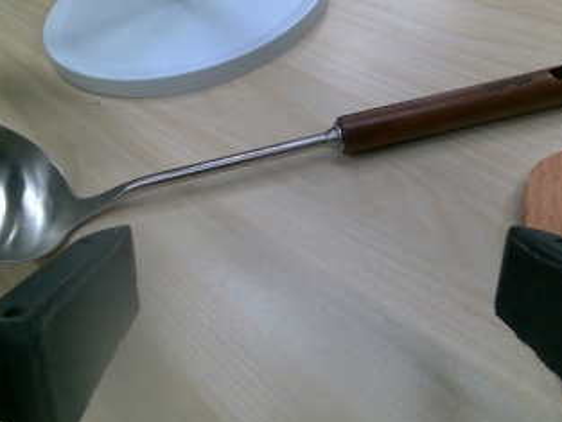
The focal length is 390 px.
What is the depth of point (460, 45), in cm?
21.7
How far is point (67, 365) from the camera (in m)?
0.064
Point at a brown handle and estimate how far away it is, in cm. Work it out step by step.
Pixel: (553, 87)
Edges: (471, 87), (479, 122)
Span in the image = √((479 - 471)² + (122 - 87)²) = 36 px
Real span ≈ 1.6 cm
Depth = focal length × real span / span in the image = 390 × 1.6 / 36 = 17.3 cm
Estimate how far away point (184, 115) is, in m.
0.216
